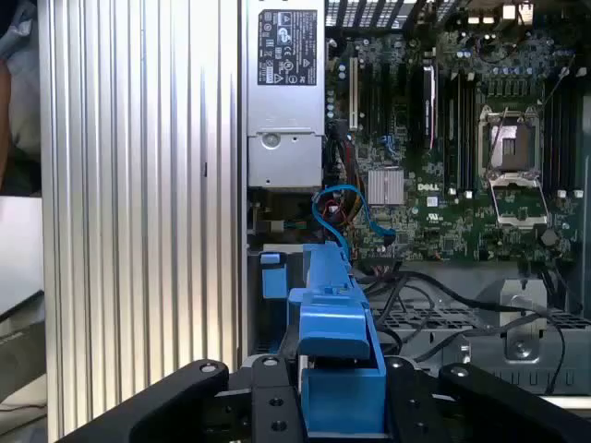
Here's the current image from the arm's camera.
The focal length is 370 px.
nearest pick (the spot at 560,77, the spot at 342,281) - the spot at 342,281
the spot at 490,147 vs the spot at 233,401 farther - the spot at 490,147
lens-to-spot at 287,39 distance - 12.1 inches
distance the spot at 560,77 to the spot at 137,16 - 21.4 inches
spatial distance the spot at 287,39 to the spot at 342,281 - 9.1 inches
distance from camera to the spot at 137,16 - 18.5 inches
